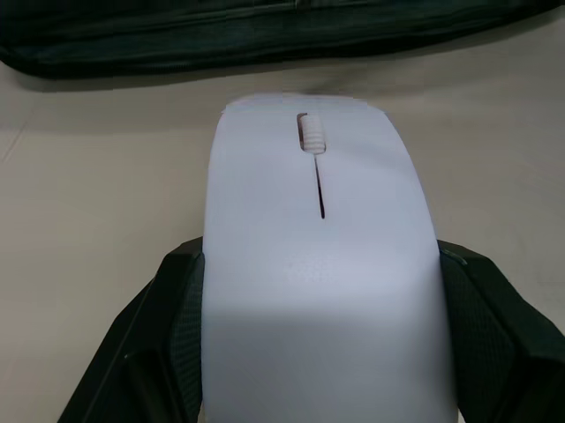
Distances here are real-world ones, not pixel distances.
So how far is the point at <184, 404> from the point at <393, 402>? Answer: approx. 4.0 cm
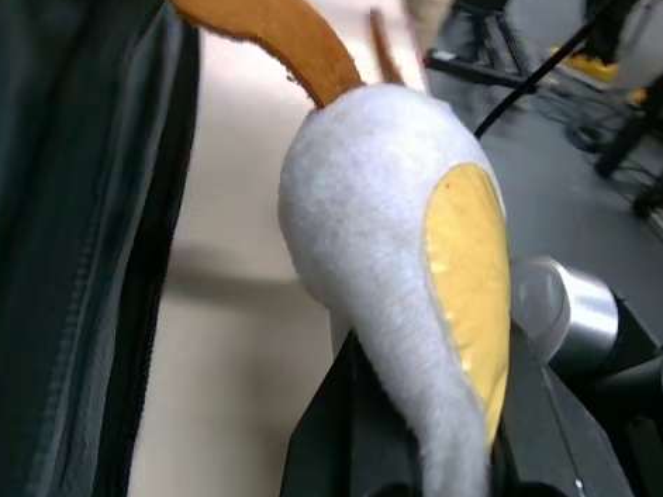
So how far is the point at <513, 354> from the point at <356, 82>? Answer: approx. 4.3 cm
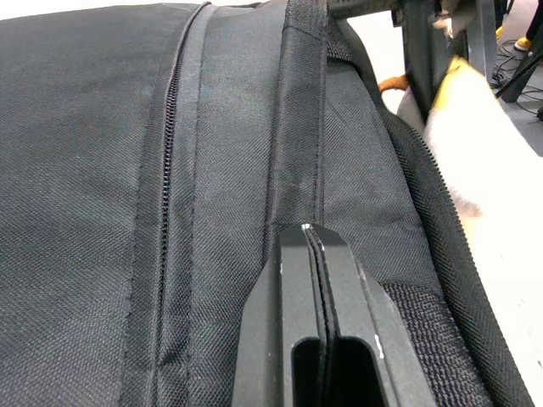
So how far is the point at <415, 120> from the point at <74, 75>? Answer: approx. 15.8 cm
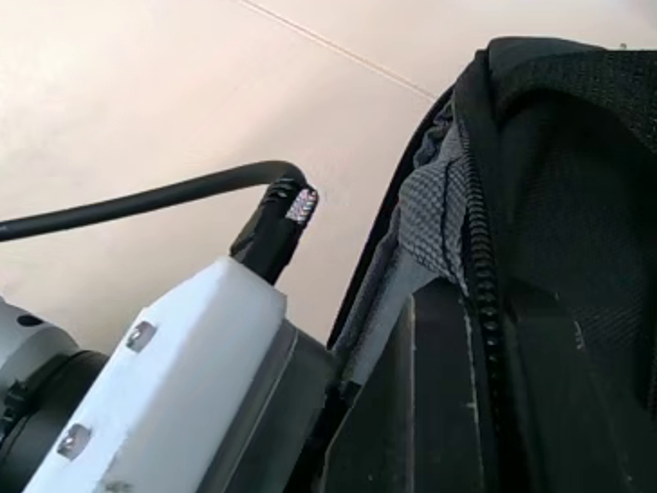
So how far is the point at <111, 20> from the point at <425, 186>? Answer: approx. 30.5 cm
